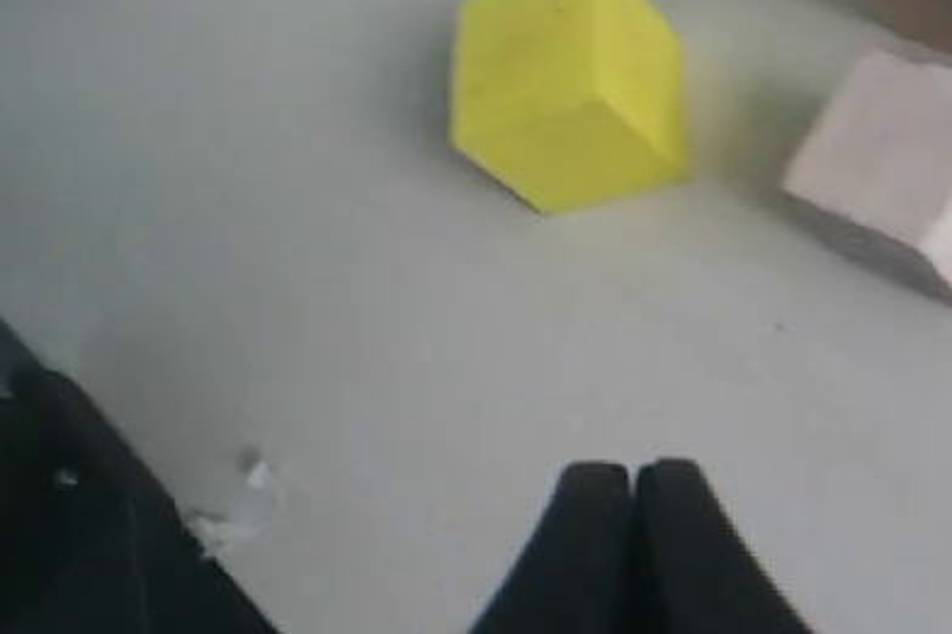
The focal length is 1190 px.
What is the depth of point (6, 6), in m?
0.745
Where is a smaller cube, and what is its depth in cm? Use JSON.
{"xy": [921, 173], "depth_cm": 31.9}
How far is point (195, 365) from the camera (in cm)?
52.1
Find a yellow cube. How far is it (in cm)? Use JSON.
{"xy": [569, 93], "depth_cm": 38.3}
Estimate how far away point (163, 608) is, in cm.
46.9
